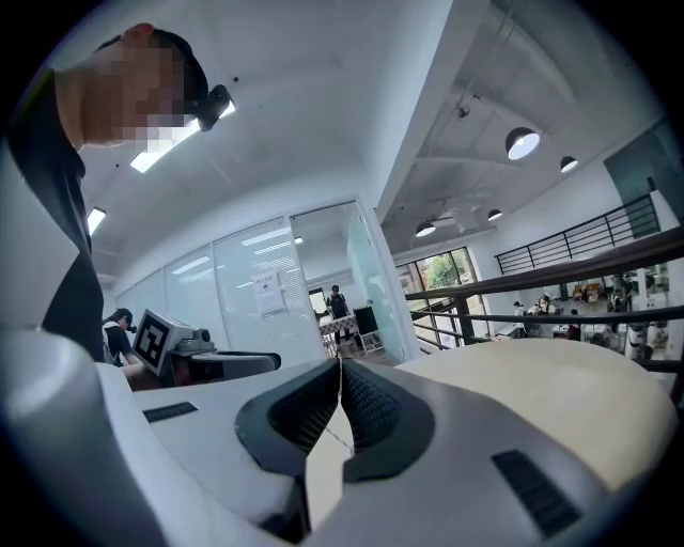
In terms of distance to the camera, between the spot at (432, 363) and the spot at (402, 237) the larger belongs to the spot at (402, 237).
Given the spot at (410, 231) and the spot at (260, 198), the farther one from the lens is the spot at (410, 231).
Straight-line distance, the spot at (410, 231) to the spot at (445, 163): 190 centimetres.
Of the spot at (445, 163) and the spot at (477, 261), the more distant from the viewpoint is the spot at (477, 261).
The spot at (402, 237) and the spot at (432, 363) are 402 centimetres apart.
